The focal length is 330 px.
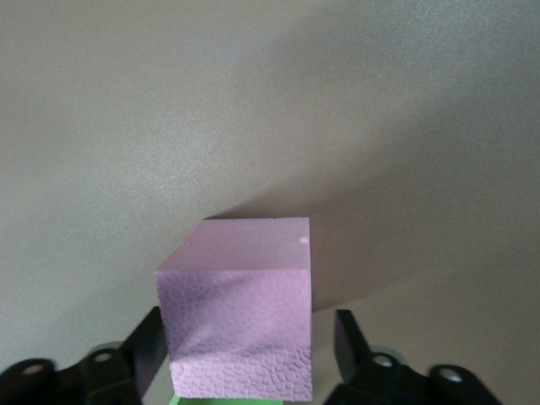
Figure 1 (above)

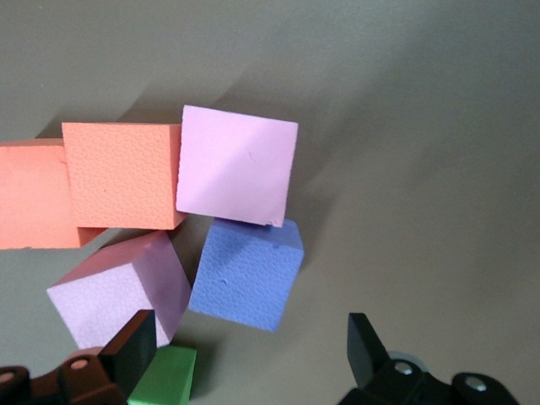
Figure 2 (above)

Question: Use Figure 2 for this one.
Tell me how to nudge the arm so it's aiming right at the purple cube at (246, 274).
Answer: left 0.006 meters; up 0.017 meters

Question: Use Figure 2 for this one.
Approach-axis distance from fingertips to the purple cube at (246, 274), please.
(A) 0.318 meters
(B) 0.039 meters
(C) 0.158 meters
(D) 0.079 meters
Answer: B

